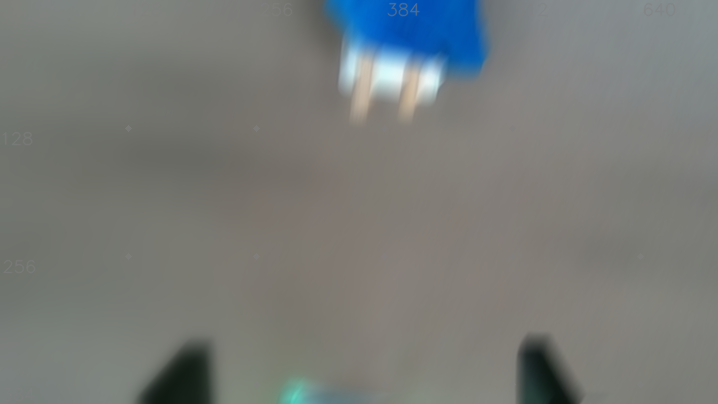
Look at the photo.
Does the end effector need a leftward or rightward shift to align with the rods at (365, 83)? left
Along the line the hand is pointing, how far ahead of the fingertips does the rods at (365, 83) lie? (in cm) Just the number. 27.6
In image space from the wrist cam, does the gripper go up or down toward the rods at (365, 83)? up
